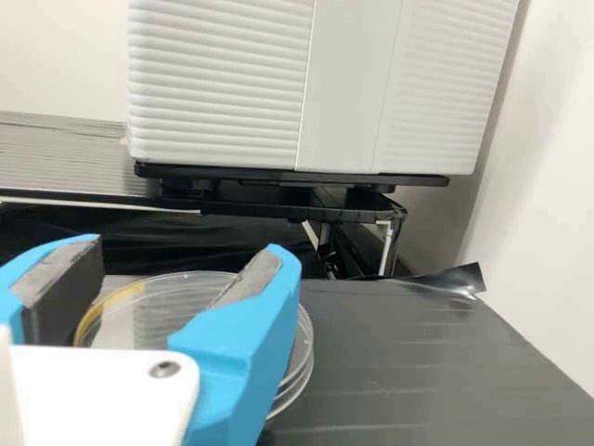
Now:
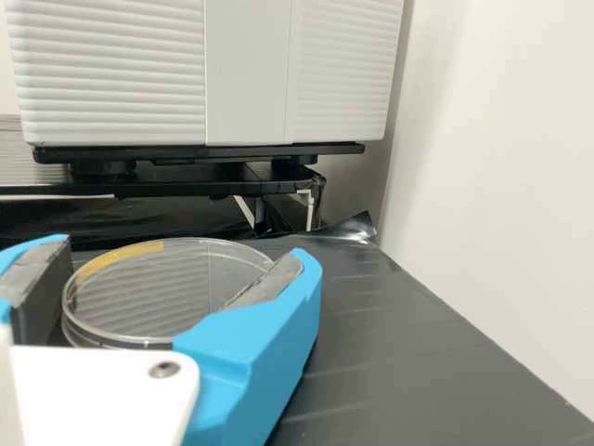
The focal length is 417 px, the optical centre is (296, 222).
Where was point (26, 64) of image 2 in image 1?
[140, 82]
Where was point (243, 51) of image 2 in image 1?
[342, 80]
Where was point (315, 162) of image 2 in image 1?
[392, 191]
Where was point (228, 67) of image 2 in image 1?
[326, 94]
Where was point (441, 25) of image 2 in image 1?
[551, 63]
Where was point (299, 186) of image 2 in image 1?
[379, 216]
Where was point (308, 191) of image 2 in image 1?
[388, 223]
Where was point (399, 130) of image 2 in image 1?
[491, 167]
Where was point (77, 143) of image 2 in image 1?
[176, 160]
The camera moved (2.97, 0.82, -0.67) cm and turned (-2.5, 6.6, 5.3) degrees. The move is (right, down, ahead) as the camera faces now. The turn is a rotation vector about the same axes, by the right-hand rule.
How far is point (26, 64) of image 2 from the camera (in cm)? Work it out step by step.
In image 1: (140, 82)
Lens distortion: small
Corrected for the turn = (140, 82) rotated by (2.5, -6.6, -5.3) degrees = (65, 72)
Shift in x = 65 − 26 = 39 px
Pixels from centre = 65 − 296 = -231 px
Depth = (focal length × move right − pixels from centre × move ahead) ÷ shift = (417 × 2.97 − (-231) × (-0.67)) ÷ 39 = (1238.49 − 154.77) ÷ 39 = 1083.72 ÷ 39 = 27.8 cm
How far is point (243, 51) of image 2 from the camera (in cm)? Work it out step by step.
In image 1: (342, 80)
Lens distortion: small
Corrected for the turn = (342, 80) rotated by (2.5, -6.6, -5.3) degrees = (280, 59)
Shift in x = 280 − 243 = 37 px
Pixels from centre = 280 − 296 = -16 px
Depth = (focal length × move right − pixels from centre × move ahead) ÷ shift = (417 × 2.97 − (-16) × (-0.67)) ÷ 37 = (1238.49 − 10.72) ÷ 37 = 1227.77 ÷ 37 = 33.2 cm
